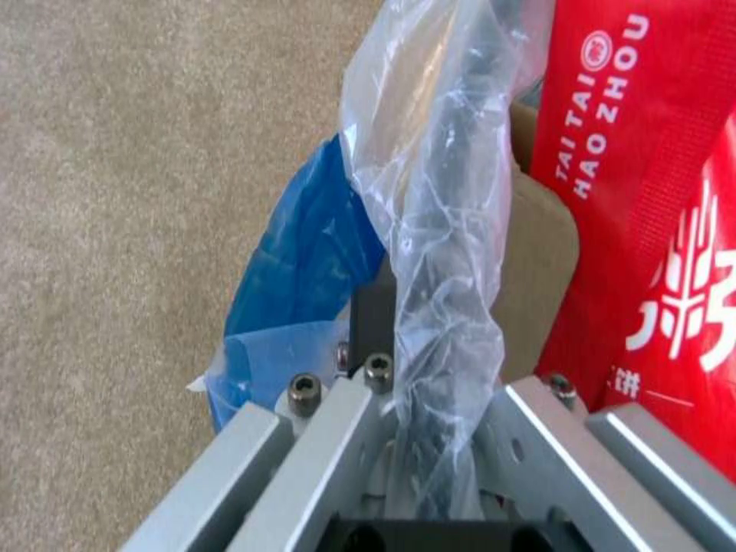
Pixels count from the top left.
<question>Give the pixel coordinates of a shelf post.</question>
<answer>There isn't a shelf post in this view.</answer>
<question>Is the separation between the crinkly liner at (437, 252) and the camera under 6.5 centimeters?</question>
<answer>nope</answer>
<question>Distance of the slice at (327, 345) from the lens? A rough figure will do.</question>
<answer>I can't spot any slice.</answer>
